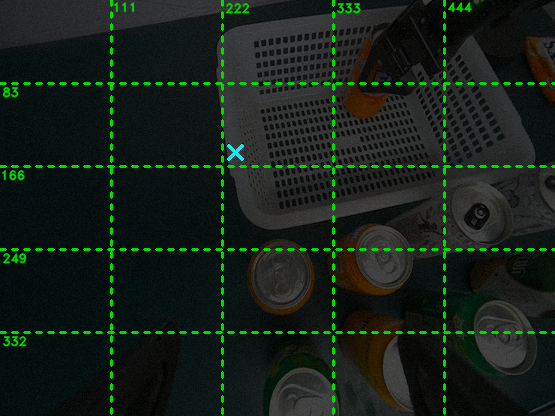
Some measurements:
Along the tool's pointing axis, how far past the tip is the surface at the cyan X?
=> 0.189m
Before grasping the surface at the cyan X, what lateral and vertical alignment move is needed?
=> 0.059m to the left, 0.018m up
